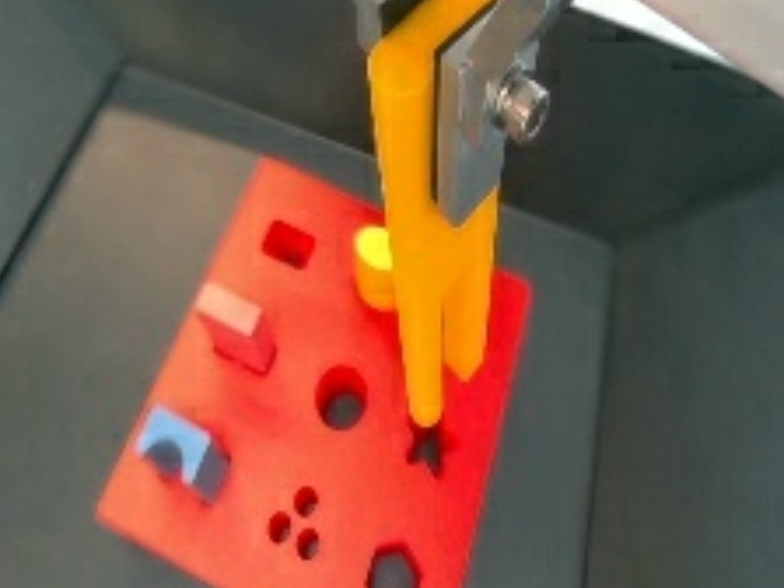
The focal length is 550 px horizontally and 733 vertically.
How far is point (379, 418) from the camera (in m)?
0.38
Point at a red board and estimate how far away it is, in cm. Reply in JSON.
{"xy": [246, 428], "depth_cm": 36.9}
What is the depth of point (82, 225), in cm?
46.7
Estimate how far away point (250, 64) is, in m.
0.49
